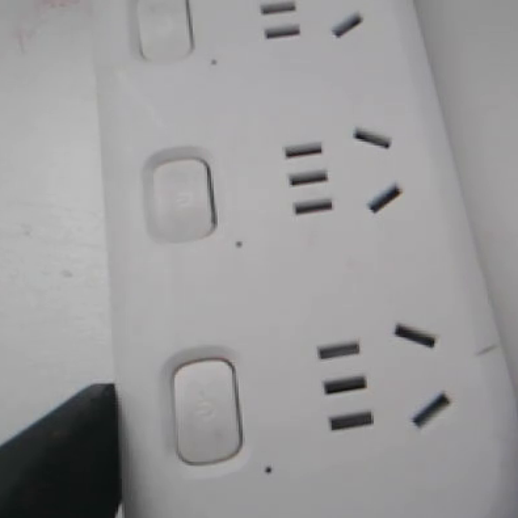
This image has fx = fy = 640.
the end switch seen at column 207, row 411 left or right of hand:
left
